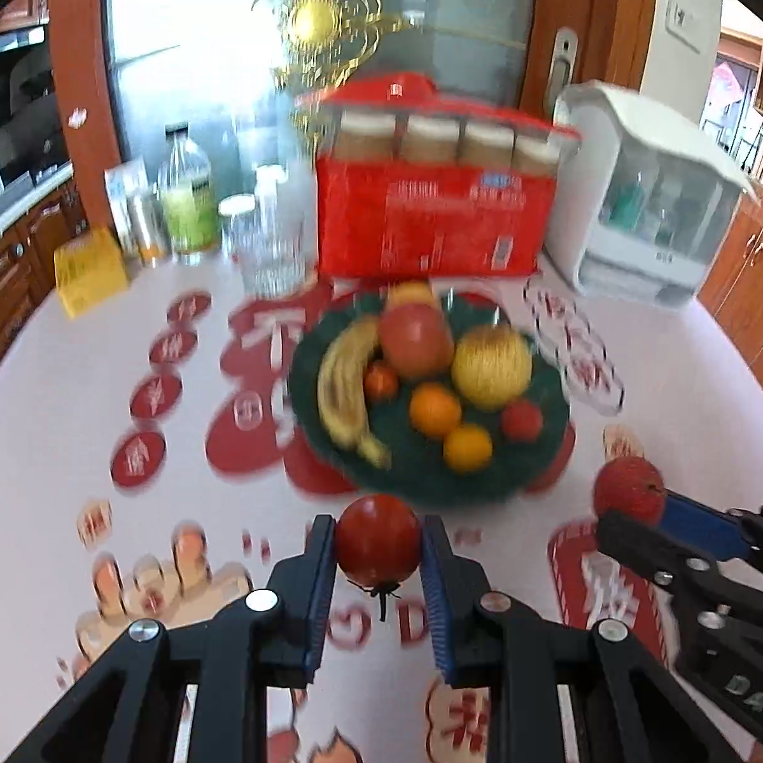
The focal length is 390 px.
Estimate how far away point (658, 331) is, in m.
0.424
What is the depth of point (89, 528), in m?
0.241
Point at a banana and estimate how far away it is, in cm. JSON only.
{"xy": [345, 392], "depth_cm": 27.9}
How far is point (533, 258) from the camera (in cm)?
43.3
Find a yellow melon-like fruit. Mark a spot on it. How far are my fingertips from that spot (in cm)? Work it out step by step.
Where the fingertips would meet: pixel (370, 531), depth: about 13.1 cm
Yellow melon-like fruit: pixel (492, 366), depth: about 28.0 cm
Forward = object depth - fingertip depth = 28.0 - 13.1 = 14.9 cm
Right of the fingertips: about 9.1 cm
Down from the fingertips: about -8.2 cm
Distance = sqrt(forward^2 + right^2 + down^2) = sqrt(14.9^2 + 9.1^2 + (-8.2)^2) = 19.3 cm
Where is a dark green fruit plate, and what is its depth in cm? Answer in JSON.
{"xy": [546, 437], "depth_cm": 28.6}
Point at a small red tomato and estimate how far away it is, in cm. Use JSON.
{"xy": [377, 538], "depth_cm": 10.3}
